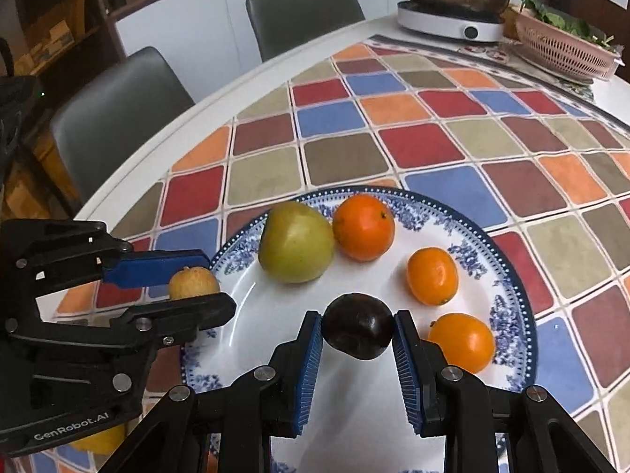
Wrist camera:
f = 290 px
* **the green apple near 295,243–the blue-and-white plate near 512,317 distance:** 0.133 m.
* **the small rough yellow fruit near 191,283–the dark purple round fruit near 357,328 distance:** 0.079 m.
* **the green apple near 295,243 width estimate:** 0.043 m.
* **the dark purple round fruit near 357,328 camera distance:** 0.110 m.
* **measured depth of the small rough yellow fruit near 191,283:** 0.118 m.
